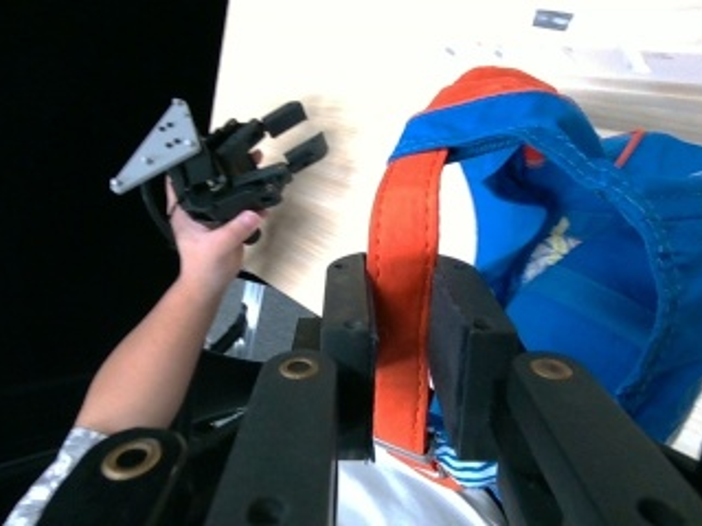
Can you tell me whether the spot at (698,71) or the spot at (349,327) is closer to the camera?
The spot at (349,327).
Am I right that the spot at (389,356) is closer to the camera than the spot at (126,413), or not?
Yes.
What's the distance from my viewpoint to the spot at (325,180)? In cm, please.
46.2cm.
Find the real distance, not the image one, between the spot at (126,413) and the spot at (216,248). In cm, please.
18.7cm.
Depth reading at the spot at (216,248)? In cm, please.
43.7cm.
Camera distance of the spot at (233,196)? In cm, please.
40.3cm.
